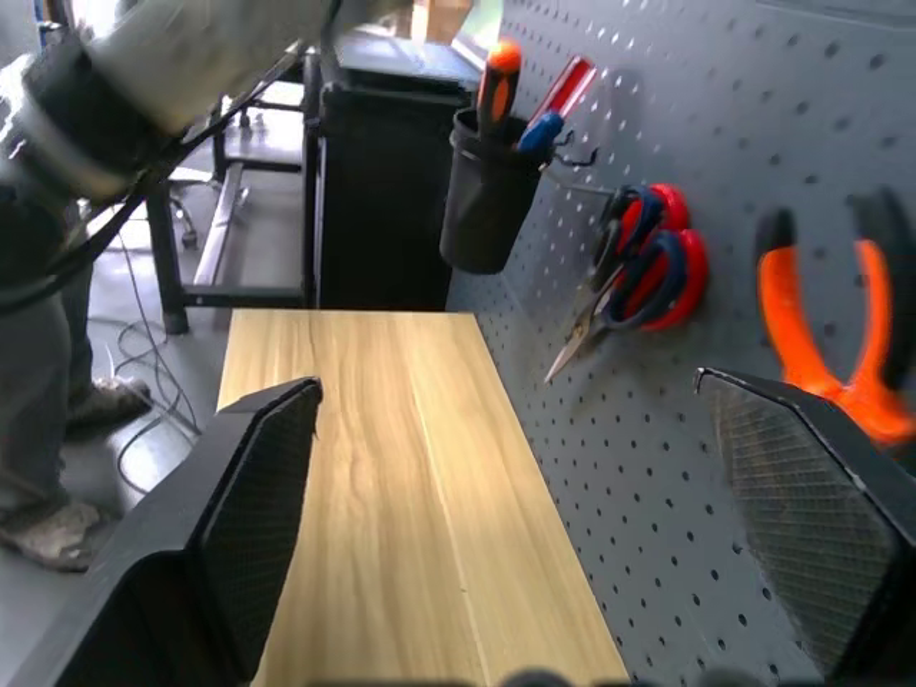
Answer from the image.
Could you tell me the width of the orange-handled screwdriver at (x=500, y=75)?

24 millimeters

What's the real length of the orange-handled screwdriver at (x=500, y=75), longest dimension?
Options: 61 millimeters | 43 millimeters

61 millimeters

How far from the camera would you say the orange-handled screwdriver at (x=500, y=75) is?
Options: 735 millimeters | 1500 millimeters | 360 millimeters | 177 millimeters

360 millimeters

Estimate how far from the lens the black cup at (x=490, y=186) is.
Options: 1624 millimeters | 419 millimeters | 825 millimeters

419 millimeters

